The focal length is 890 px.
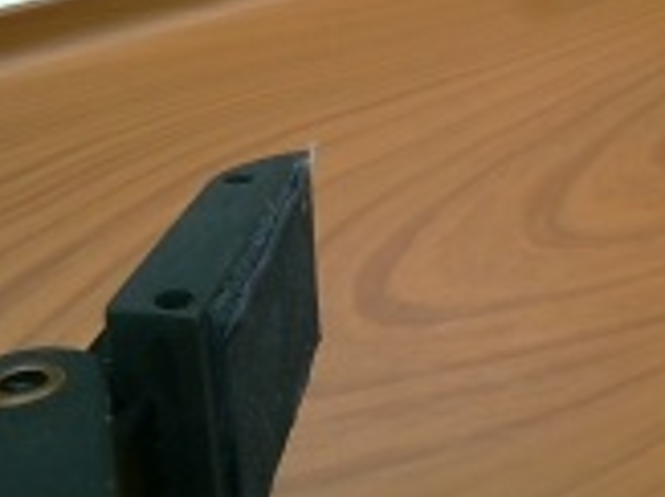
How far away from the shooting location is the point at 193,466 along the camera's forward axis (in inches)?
3.10

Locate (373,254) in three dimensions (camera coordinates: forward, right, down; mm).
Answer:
(200, 10, 1)

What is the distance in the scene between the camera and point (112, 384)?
78mm

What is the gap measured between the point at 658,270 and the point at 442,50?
9.2cm

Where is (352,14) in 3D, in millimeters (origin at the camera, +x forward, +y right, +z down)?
(260, 7, -69)

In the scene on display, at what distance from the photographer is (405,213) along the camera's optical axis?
0.208m

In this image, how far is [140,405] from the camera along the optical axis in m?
0.077

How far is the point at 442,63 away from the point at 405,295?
3.29 inches

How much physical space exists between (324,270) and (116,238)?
45mm

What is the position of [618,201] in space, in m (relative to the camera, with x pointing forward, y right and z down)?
(0.214, 0.072, -0.012)

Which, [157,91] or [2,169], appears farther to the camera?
[157,91]

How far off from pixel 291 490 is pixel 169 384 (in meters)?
0.092

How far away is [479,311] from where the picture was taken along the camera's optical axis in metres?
0.190

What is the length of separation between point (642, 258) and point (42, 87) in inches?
5.97

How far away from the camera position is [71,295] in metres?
0.190

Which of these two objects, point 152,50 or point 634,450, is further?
point 152,50

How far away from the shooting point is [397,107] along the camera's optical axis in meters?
0.233

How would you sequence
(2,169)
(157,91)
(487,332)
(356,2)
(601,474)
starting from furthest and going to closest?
(356,2)
(157,91)
(2,169)
(487,332)
(601,474)

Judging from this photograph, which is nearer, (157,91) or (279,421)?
(279,421)

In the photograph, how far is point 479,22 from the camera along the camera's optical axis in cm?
26.2

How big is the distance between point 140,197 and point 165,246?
0.124 m

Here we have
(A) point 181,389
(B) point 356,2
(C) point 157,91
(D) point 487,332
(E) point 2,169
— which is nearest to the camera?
(A) point 181,389

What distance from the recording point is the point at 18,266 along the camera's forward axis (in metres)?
0.195
